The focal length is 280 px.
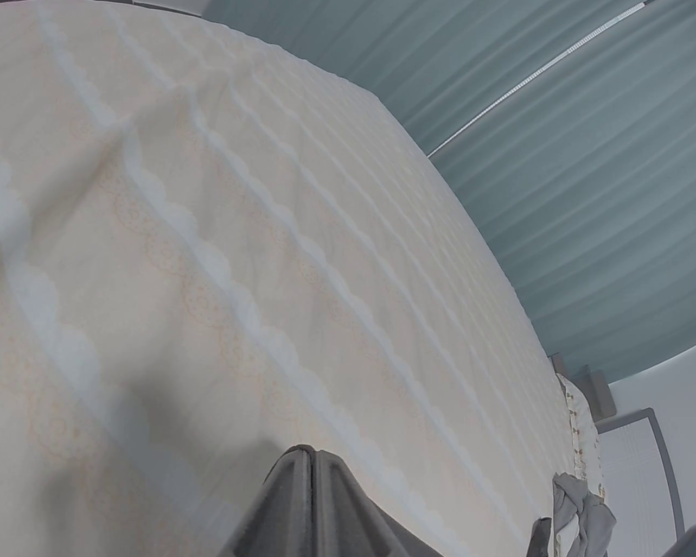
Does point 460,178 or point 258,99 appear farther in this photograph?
point 460,178

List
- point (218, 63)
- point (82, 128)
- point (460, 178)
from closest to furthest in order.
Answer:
point (82, 128) → point (218, 63) → point (460, 178)

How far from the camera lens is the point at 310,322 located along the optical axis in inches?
6.47

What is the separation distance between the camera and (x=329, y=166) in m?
0.302

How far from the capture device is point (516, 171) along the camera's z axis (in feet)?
3.759

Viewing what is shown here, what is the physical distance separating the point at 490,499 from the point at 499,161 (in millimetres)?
1302

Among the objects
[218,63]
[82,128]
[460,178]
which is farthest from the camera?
[460,178]

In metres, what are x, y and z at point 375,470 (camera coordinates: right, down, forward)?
(0.019, 0.112, 0.143)

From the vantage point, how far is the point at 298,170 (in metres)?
0.248

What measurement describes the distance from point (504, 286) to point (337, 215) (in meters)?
0.804

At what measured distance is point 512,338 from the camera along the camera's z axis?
0.606 meters

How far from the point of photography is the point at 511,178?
3.824ft

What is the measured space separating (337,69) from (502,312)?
132.5 cm

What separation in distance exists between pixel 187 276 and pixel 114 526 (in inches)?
4.24

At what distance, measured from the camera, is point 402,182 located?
0.502m

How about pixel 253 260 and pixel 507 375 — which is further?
pixel 507 375

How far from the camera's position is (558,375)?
1254 millimetres

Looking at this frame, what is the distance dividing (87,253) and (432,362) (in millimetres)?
267

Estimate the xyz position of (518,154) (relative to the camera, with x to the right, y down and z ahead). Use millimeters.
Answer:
(756, -553, 1115)

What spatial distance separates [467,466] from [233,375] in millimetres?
237

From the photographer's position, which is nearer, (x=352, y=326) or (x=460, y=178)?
(x=352, y=326)

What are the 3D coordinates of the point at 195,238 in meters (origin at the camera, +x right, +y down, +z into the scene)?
(-0.078, -0.023, 0.133)

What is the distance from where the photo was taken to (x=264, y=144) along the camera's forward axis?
9.07 inches
